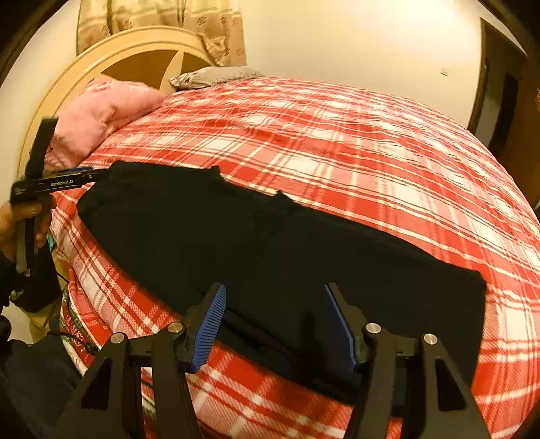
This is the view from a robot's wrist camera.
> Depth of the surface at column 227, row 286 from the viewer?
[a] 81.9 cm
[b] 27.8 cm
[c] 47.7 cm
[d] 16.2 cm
[d] 16.2 cm
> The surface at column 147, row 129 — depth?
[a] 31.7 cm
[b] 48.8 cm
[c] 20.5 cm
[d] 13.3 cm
[b] 48.8 cm
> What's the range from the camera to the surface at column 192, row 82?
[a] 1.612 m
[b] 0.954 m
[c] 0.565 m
[b] 0.954 m
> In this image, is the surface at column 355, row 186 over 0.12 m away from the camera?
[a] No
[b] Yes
[b] Yes
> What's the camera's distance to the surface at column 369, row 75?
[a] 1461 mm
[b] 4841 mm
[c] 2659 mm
[a] 1461 mm
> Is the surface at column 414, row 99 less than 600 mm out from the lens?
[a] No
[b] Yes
[a] No
